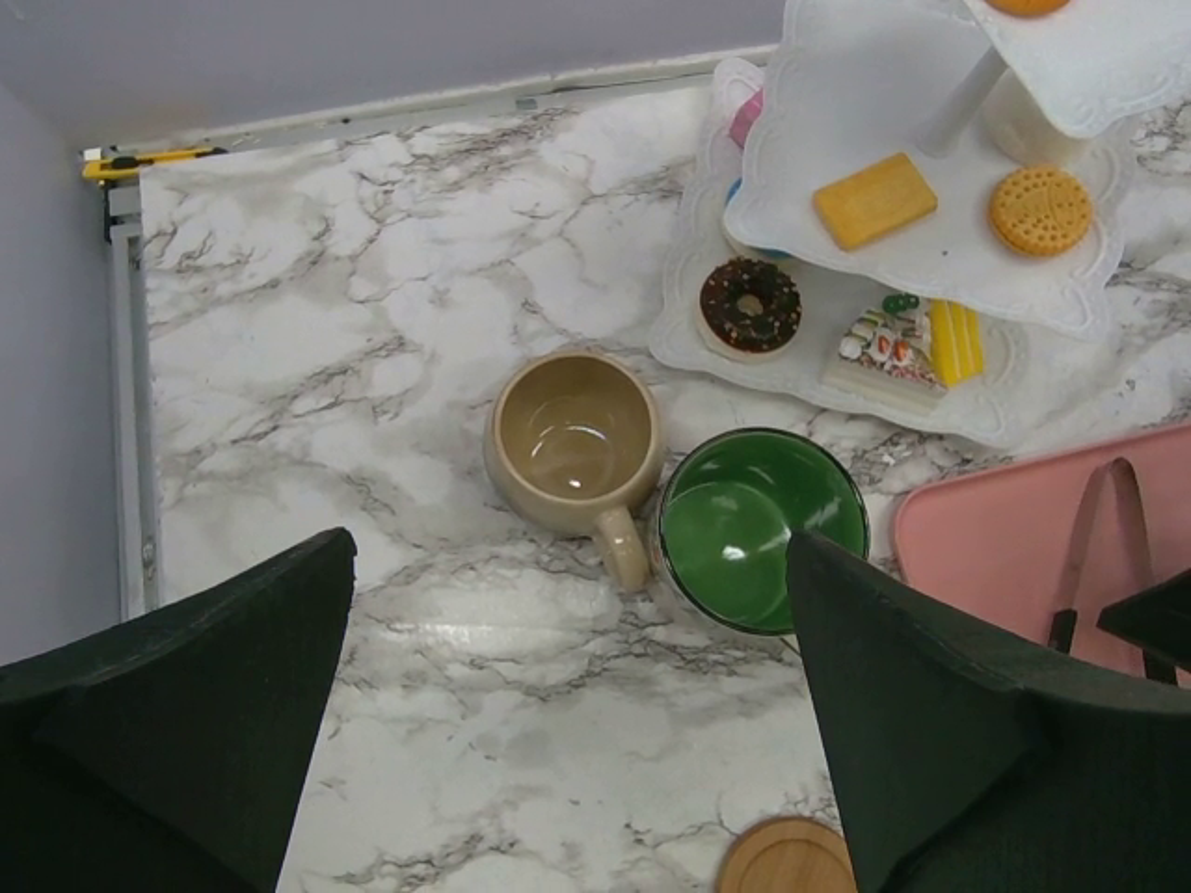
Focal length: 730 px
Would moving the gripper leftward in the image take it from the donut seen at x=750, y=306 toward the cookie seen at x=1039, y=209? No
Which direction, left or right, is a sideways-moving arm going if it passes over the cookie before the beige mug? Left
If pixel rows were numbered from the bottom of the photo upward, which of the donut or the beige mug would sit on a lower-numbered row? The beige mug
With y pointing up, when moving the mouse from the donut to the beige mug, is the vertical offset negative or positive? Negative
